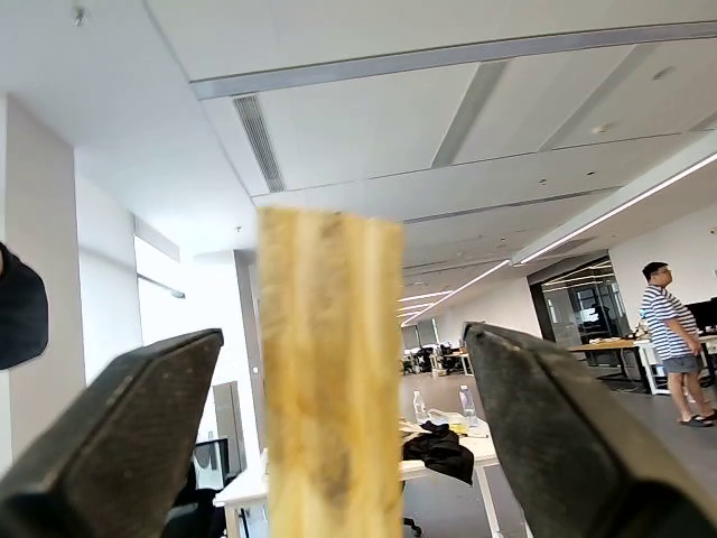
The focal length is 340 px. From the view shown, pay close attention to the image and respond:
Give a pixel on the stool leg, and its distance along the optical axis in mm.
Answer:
(332, 447), 86 mm

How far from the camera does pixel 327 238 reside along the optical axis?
88mm

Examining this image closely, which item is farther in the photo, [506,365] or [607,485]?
[506,365]

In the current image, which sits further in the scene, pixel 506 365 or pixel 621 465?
pixel 506 365

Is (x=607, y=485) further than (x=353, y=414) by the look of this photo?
No

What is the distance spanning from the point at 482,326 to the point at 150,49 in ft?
5.956

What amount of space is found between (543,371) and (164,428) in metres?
0.075

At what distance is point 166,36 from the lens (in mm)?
1306

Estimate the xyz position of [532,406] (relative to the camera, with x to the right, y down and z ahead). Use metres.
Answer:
(0.034, 0.020, 0.065)

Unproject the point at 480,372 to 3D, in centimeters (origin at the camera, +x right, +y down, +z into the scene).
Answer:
(3.3, 1.9, 8.8)

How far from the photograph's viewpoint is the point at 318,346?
0.282 feet

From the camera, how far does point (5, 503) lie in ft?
0.153

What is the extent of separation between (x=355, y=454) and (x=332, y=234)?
0.186 feet

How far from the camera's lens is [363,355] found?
0.089m

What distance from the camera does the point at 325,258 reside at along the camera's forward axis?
0.288ft

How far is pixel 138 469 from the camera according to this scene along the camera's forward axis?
0.062 meters

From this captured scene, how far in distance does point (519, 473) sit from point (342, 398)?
42 mm

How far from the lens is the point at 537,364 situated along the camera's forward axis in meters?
0.067
